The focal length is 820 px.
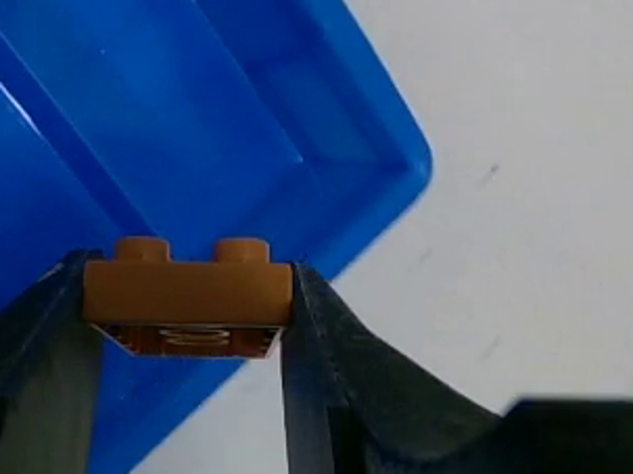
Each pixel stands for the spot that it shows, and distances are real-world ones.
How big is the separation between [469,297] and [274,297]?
30.3 centimetres

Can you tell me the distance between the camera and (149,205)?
1.073 feet

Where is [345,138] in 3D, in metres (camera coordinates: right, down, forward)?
(0.010, -0.037, 0.306)

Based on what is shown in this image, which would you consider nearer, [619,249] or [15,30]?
[15,30]

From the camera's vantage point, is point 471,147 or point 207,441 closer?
point 207,441

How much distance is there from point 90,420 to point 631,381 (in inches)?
16.09

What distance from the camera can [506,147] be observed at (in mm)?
419

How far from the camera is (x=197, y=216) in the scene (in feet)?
1.108

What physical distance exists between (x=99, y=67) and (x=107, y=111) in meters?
0.017

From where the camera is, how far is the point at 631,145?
1.514ft

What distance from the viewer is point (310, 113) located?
313mm

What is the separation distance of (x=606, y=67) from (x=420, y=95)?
120 millimetres

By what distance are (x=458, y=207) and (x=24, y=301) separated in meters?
0.314

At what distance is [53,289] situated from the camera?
0.399ft

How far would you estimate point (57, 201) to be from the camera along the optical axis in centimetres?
30.9

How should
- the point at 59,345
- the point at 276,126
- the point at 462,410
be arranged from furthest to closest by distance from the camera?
the point at 276,126, the point at 59,345, the point at 462,410

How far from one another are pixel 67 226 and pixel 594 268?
284 mm

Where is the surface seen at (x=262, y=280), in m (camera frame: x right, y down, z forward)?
(-0.009, 0.007, 0.127)

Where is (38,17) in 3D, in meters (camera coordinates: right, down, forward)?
(-0.105, -0.083, 0.297)

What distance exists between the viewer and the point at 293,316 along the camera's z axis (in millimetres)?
127

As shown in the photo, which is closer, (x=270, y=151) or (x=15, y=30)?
(x=15, y=30)

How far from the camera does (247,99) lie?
1.114ft

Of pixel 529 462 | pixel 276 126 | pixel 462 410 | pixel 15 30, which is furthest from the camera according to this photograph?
pixel 276 126
